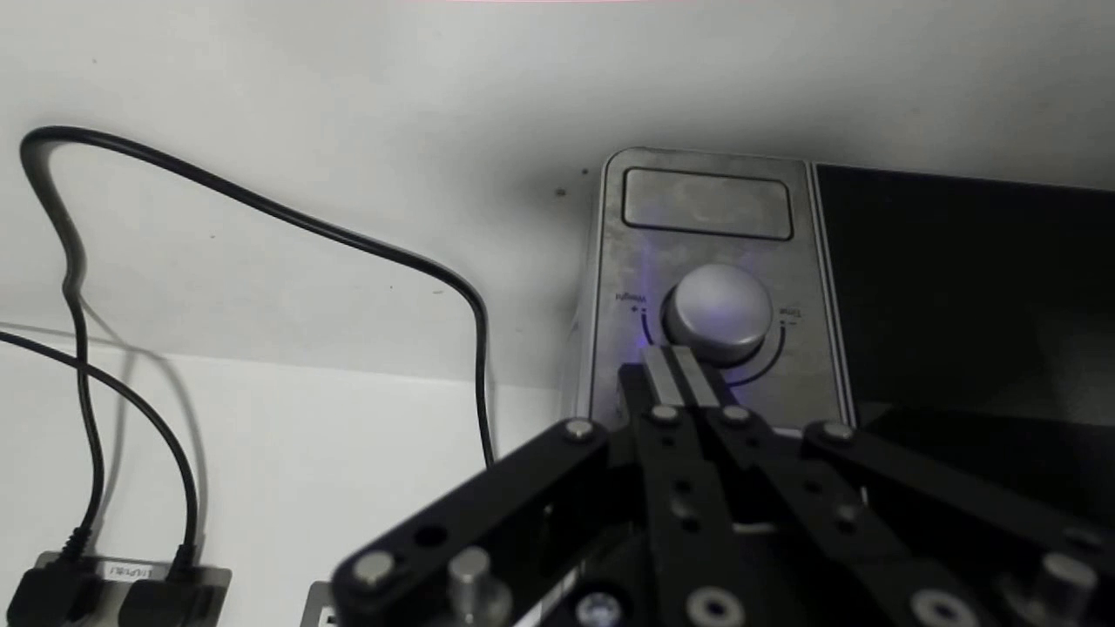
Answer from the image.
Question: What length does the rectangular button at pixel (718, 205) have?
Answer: Approximately 5.9 centimetres.

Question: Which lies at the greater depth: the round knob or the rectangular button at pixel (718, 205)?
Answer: The rectangular button.

